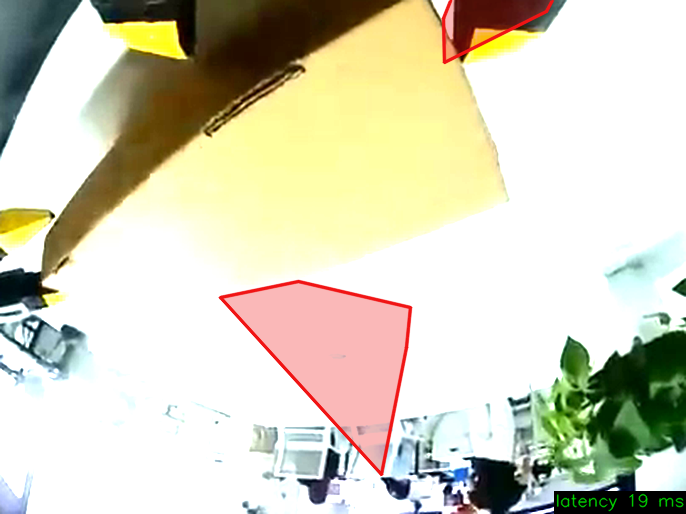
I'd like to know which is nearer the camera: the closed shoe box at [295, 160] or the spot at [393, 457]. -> closed shoe box at [295, 160]
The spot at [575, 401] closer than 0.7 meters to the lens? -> yes
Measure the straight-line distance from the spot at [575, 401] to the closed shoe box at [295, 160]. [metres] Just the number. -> 0.5
